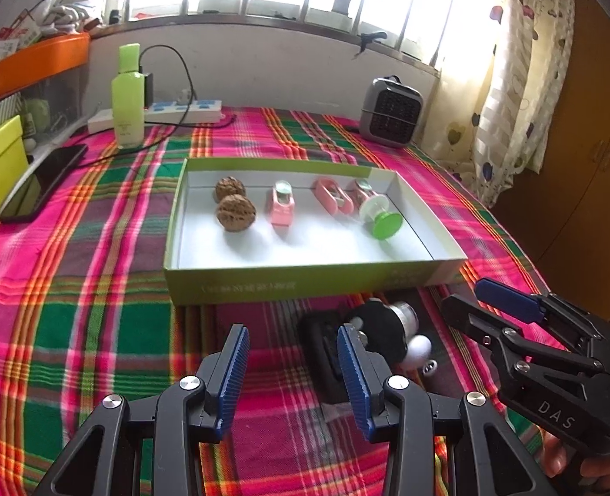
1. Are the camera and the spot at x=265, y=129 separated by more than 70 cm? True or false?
false
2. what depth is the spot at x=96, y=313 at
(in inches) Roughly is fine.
roughly 5 in
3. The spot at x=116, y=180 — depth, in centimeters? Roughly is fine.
roughly 25 cm
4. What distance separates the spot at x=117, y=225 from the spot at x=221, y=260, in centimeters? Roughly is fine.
roughly 11 cm
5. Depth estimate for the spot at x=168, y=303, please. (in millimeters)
roughly 161 mm
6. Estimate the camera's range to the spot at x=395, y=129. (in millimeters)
roughly 471 mm
